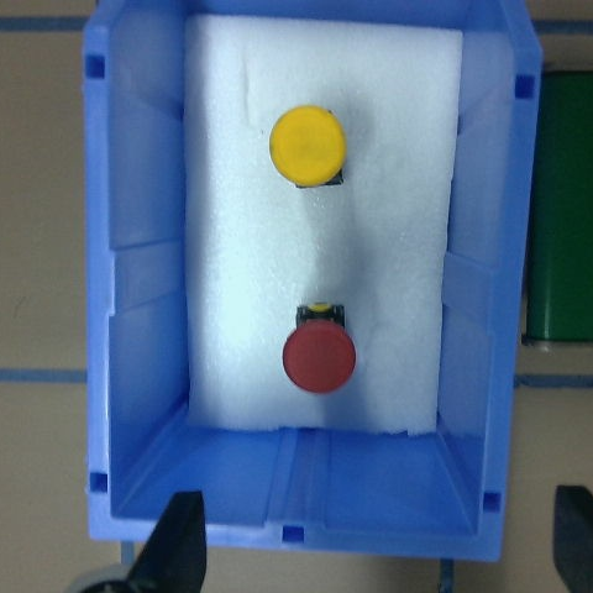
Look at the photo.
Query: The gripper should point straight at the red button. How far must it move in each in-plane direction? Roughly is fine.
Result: 0.02 m left, 0.01 m up
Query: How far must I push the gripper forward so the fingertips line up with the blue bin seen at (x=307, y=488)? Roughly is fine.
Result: 0.15 m
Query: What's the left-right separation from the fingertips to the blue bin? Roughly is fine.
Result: 0.03 m left
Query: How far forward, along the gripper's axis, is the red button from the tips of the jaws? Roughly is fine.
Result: 0.14 m
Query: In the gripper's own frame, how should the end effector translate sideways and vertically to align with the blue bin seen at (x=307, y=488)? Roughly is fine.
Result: 0.03 m left, 0.06 m down
